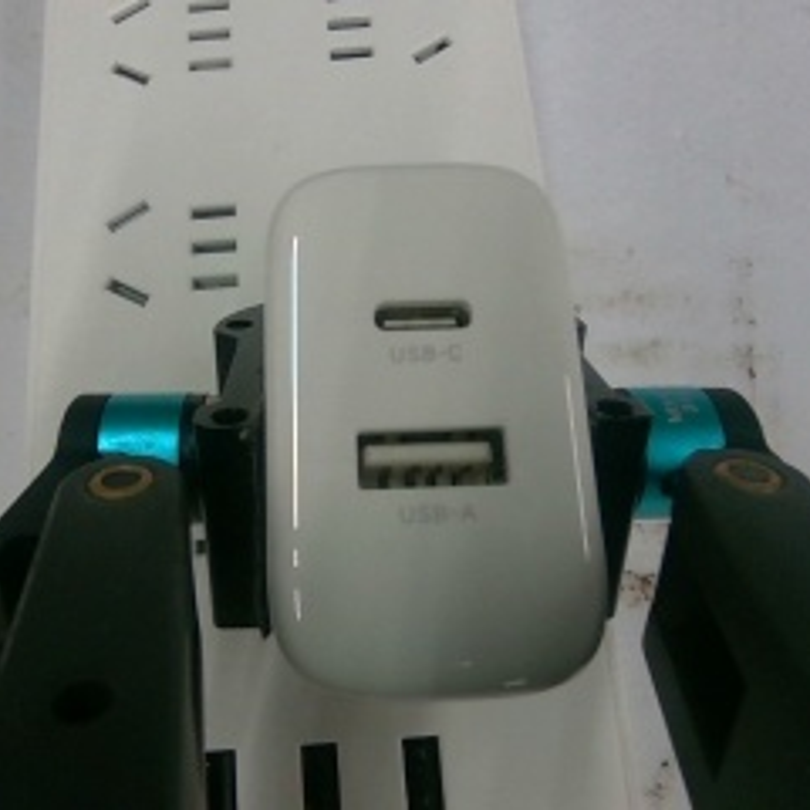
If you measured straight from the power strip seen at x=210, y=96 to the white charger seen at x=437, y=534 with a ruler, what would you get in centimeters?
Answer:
9.1 centimetres
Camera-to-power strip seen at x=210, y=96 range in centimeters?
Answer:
12.8 centimetres
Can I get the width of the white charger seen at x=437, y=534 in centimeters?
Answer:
3.4 centimetres
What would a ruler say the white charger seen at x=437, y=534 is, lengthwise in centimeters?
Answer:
5.8 centimetres
